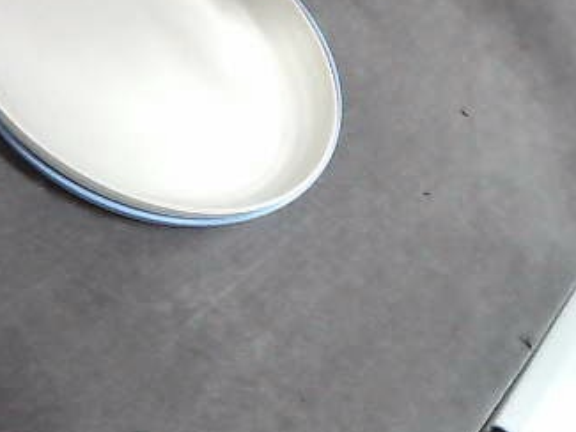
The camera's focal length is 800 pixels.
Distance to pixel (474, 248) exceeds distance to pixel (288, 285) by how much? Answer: Approx. 67 mm
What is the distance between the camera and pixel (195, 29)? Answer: Approx. 469 mm
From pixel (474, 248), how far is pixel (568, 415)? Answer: Approx. 111 mm
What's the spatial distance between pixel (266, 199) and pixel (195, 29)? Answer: Approx. 118 mm
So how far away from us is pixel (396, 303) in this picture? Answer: Approx. 440 mm
